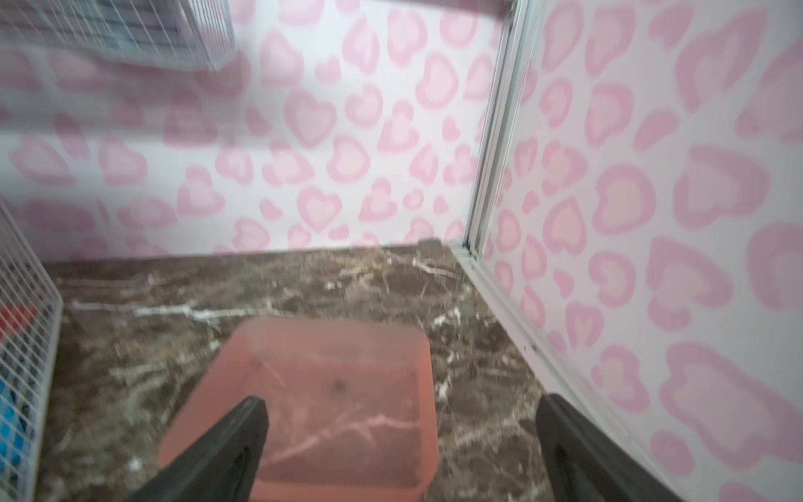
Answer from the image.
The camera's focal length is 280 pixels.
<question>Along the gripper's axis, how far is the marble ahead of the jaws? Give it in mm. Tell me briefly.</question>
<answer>Still 199 millimeters.</answer>
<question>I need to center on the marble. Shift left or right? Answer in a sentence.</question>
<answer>The answer is left.</answer>
